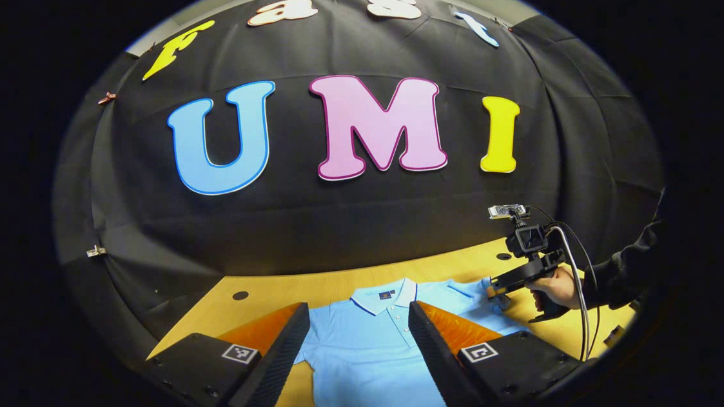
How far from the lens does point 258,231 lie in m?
0.515

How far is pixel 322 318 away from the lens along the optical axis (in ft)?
1.252

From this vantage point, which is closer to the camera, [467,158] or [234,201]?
[234,201]

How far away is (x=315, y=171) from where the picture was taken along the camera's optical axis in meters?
0.484

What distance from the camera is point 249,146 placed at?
430 millimetres

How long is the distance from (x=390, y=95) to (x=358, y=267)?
57.9 centimetres

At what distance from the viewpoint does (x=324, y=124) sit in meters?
0.461

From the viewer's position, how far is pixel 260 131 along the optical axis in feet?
1.405

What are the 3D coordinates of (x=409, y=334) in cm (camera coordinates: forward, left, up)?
(30.9, -8.9, -27.5)

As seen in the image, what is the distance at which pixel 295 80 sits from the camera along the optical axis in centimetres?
41.7

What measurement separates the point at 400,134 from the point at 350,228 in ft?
1.010

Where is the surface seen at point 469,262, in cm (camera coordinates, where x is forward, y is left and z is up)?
(57.6, -34.2, -20.8)

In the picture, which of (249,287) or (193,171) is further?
(249,287)

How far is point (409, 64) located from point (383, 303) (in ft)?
2.366

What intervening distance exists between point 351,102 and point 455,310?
0.590 metres

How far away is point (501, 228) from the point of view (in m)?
0.671

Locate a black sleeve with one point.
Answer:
[624, 277]

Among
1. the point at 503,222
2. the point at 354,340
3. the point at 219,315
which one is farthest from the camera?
the point at 503,222
